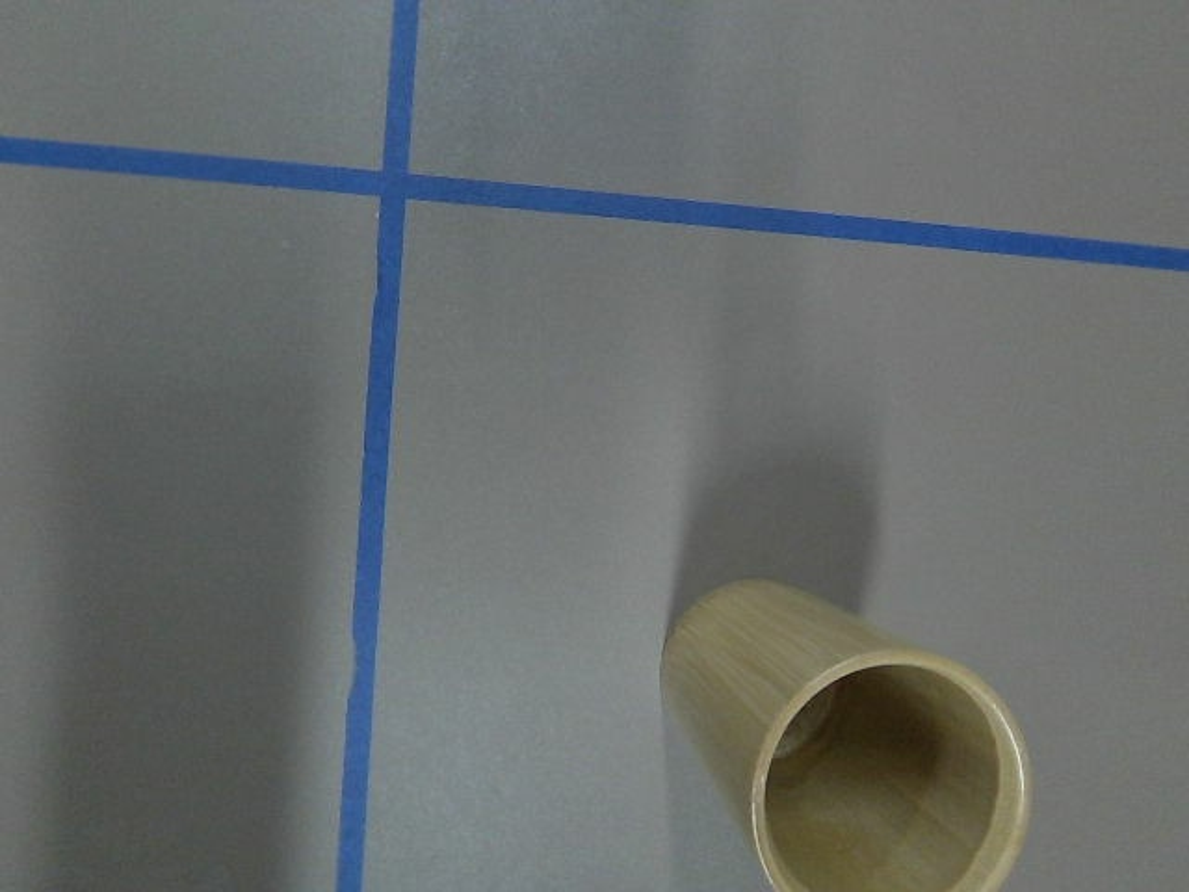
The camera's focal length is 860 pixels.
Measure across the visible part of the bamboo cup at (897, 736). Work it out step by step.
True size ~ 10.6 cm
Edge pixels: (692, 736), (1020, 736)
Size in pixels = 1020 - 692 = 328 px
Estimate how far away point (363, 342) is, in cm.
34.3
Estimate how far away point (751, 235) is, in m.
0.361
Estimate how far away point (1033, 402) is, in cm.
37.6
